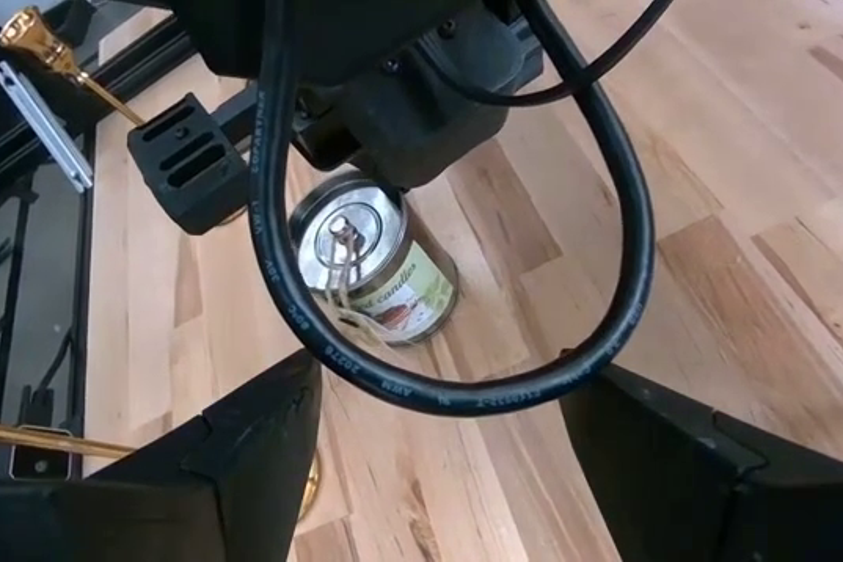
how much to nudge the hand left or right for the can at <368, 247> left: 2.8 cm
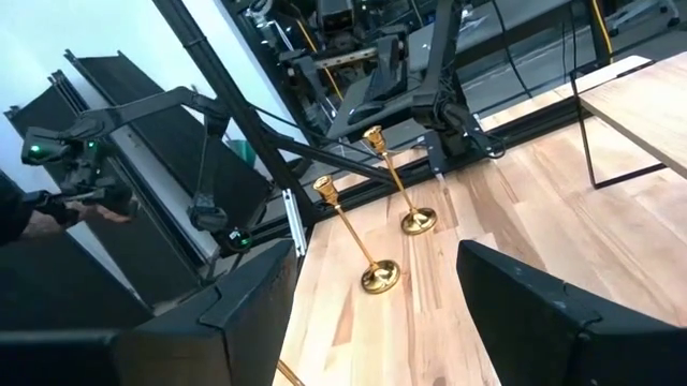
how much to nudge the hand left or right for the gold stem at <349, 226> left: 1.3 cm
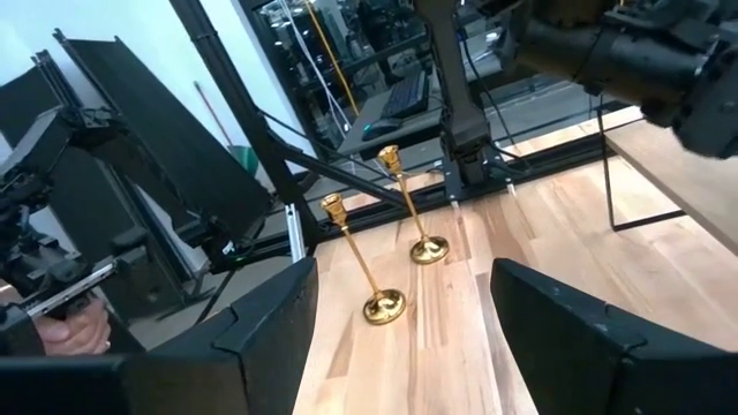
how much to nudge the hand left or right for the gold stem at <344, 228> left: 5.4 cm
